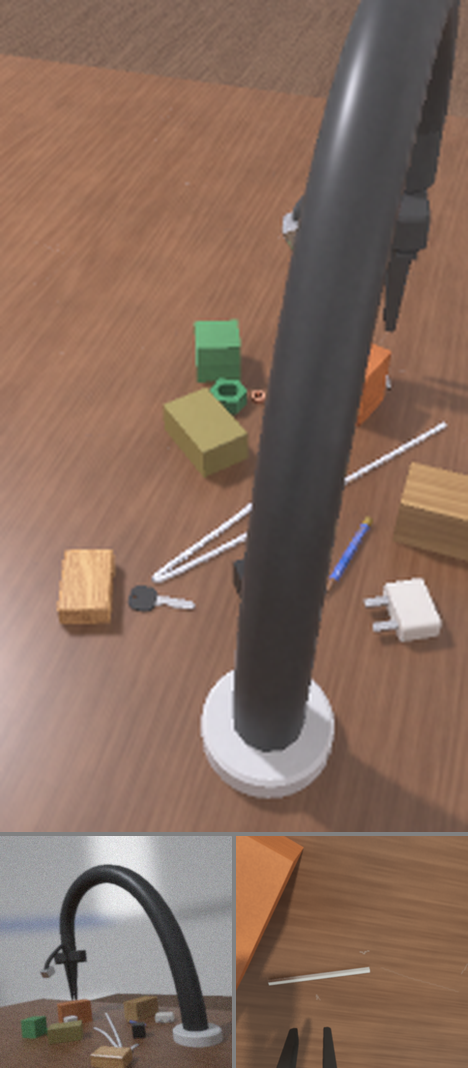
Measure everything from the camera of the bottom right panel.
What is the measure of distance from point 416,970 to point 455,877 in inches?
2.46

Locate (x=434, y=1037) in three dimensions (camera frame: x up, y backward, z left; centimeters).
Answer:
(-6.7, -20.5, -6.5)

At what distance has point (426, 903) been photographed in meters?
0.15

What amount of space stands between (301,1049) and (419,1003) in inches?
3.86

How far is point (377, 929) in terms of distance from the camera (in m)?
0.16

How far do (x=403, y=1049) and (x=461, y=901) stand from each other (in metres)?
0.12

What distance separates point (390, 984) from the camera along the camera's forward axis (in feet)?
0.58

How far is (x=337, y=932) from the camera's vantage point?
0.511ft

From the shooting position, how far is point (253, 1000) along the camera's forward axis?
0.17 metres

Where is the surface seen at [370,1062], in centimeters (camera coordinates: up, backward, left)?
(-9.2, -21.1, -1.5)

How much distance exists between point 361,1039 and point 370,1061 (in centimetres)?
2.7

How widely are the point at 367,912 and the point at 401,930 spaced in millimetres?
25

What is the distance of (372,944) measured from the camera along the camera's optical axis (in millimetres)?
162

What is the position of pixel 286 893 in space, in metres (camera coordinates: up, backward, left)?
(0.033, -0.141, 0.037)

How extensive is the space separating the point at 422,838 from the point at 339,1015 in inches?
4.96

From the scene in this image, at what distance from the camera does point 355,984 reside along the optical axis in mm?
174

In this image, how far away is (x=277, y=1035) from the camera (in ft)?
0.61

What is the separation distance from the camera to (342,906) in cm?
14.9
